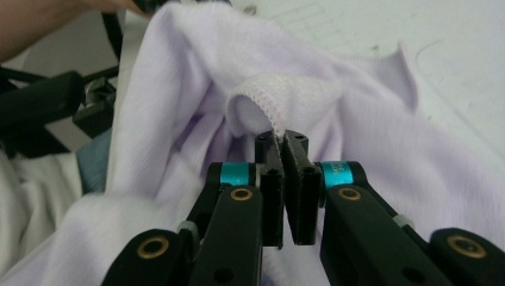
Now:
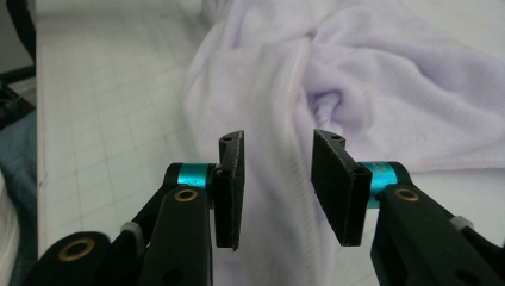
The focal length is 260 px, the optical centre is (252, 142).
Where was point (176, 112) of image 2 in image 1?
hidden
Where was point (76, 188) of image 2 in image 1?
hidden
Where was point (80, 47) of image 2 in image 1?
hidden
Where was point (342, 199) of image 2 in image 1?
on the gripper
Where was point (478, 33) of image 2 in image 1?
out of view
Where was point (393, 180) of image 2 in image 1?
on the gripper
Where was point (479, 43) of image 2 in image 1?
out of view
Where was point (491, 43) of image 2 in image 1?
out of view
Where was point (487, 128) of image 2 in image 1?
out of view
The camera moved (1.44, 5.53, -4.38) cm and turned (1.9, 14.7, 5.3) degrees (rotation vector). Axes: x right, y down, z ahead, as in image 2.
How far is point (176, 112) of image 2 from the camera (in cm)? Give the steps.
Match in image 1: hidden, so can't triangulate
Depth by eye ≈ 22.6 cm
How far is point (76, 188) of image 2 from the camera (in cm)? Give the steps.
Match in image 1: hidden, so can't triangulate
Depth by eye ≈ 19.0 cm
